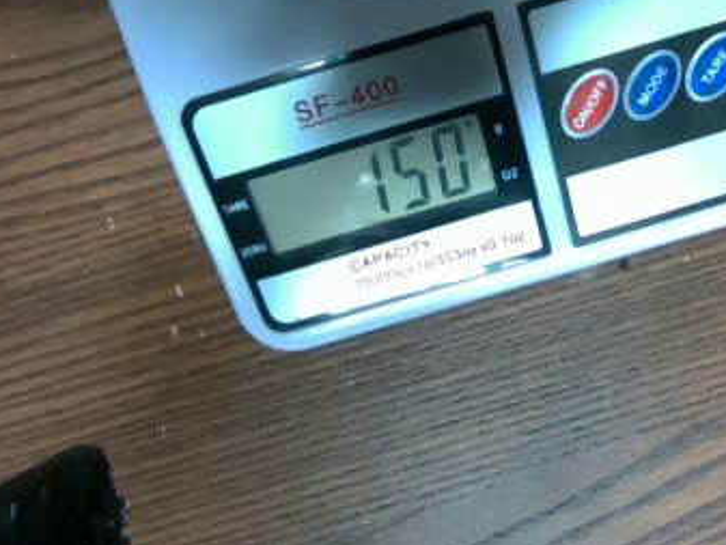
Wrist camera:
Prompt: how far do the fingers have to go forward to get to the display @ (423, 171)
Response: 7.5 cm.

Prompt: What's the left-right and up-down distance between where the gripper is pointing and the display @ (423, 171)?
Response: 0.8 cm left and 1.8 cm up.

